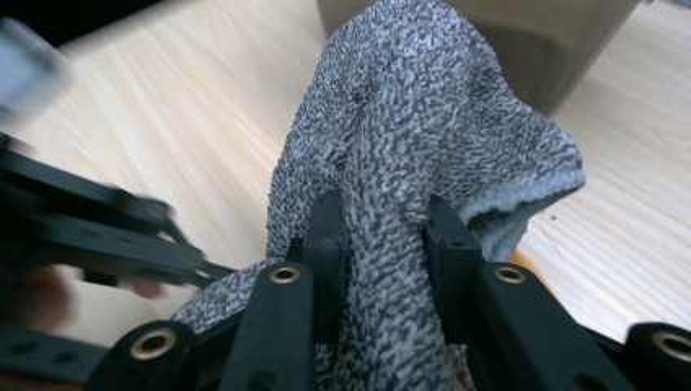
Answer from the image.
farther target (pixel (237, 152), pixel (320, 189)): Pixel (237, 152).
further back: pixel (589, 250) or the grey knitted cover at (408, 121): Pixel (589, 250).
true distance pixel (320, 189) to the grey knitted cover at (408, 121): 0.03 meters.
